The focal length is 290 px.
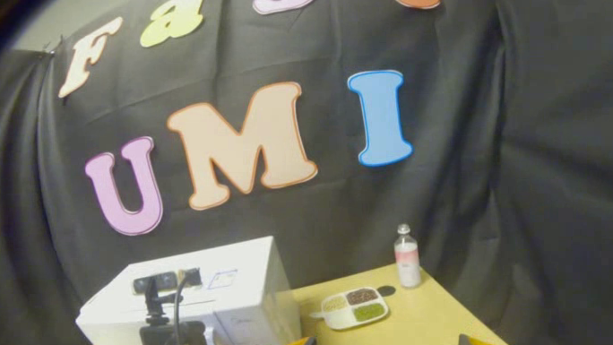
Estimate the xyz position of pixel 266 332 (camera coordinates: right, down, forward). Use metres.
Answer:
(-0.076, 0.262, 0.370)

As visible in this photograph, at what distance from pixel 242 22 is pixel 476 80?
2.483 ft

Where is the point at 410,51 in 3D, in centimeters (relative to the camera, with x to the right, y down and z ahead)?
(28.2, -43.8, 78.1)

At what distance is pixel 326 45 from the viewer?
765 mm

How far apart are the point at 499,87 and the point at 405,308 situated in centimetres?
85.2

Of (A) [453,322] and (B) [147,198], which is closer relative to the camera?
(A) [453,322]

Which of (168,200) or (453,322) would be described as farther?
(168,200)

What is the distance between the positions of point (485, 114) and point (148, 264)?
3.646ft

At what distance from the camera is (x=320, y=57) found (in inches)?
30.20

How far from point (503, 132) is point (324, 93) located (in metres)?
0.599

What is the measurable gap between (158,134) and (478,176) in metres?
0.998

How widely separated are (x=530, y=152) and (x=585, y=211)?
0.278 metres

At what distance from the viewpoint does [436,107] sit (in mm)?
797

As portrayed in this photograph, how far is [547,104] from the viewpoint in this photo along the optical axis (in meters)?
0.599

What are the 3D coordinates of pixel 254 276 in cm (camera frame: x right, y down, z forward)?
(-9.6, 19.3, 45.9)

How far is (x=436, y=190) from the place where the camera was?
2.659ft

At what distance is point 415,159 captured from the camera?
0.812m

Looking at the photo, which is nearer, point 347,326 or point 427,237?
point 347,326

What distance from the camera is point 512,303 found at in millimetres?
761

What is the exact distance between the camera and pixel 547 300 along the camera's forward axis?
59.8cm

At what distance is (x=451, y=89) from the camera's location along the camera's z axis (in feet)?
2.571
